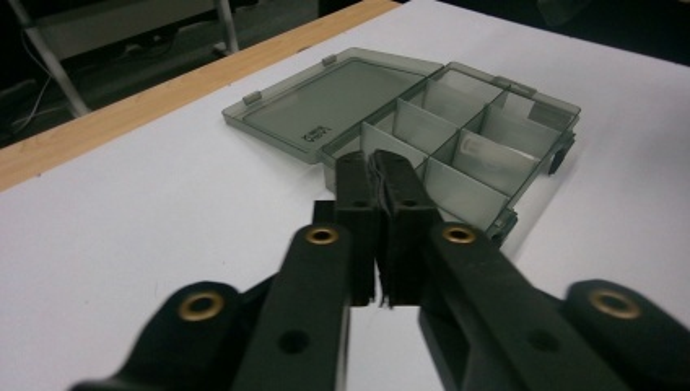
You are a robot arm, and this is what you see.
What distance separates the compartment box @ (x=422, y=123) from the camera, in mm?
309 mm
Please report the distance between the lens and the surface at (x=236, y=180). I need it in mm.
303 mm
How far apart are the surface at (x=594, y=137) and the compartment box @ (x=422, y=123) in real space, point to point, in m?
0.185 m
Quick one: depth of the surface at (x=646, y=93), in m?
0.406 m
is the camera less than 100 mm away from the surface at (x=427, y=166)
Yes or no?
no
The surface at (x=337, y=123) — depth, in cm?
34.7 cm
